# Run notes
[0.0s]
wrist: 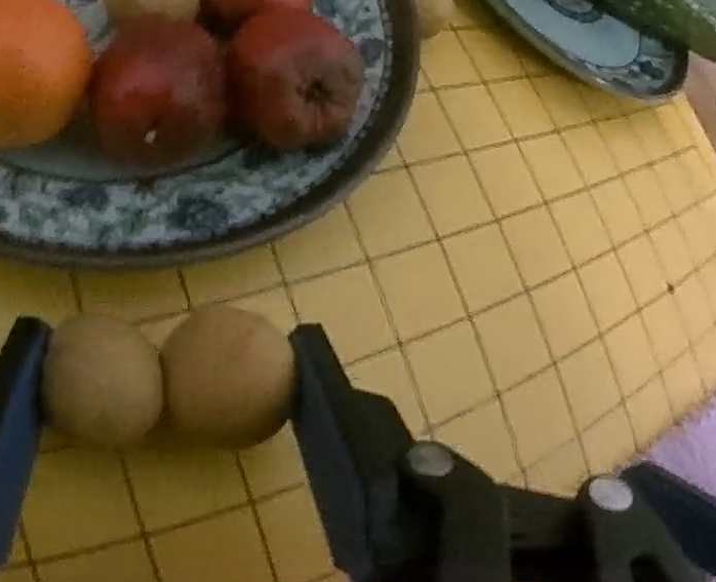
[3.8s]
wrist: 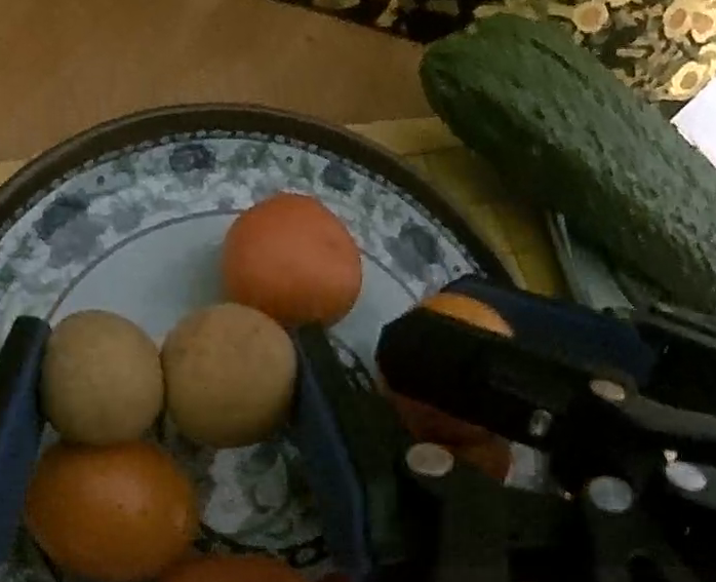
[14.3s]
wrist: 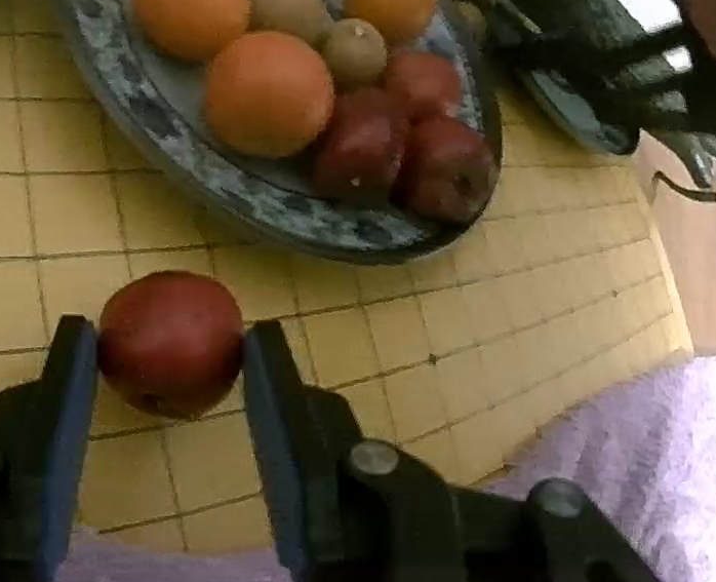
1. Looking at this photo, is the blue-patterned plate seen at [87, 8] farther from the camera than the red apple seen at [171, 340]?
yes
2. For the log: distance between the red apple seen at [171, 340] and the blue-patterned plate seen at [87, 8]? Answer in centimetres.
10.1 centimetres
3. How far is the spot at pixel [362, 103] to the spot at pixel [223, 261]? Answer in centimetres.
5.9 centimetres
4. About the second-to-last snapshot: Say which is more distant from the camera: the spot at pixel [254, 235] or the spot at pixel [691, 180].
the spot at pixel [691, 180]
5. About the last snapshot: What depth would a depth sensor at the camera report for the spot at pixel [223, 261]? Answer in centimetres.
16.9 centimetres
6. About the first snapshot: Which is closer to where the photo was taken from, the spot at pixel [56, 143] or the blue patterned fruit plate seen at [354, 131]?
the spot at pixel [56, 143]
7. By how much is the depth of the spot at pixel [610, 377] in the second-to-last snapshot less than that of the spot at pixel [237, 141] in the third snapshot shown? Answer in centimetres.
4.6 centimetres
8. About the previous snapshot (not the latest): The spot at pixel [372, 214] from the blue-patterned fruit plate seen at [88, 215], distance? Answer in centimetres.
8.1 centimetres
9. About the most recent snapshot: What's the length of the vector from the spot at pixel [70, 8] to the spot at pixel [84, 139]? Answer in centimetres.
3.6 centimetres
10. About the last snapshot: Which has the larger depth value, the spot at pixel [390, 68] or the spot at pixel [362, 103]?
the spot at pixel [390, 68]
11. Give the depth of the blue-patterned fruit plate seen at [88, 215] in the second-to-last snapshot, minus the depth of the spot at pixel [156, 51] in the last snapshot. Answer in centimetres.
-2.5 centimetres
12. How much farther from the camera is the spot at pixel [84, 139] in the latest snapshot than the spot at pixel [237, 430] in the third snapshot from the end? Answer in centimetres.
4.5 centimetres
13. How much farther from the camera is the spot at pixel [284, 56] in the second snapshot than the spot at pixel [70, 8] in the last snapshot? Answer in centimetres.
8.2 centimetres
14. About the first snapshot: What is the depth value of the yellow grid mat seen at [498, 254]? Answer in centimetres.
18.1 centimetres
